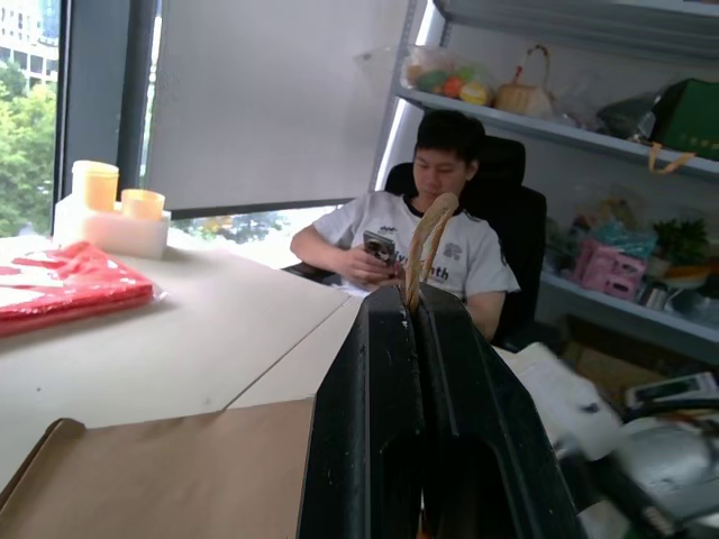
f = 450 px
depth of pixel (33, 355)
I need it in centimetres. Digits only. 40.2
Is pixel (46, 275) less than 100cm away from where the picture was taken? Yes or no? Yes
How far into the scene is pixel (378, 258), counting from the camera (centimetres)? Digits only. 103.5
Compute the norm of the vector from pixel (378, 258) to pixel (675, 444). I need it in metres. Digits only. 0.829
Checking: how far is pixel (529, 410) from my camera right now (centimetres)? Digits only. 6.3
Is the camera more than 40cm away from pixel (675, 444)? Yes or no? No
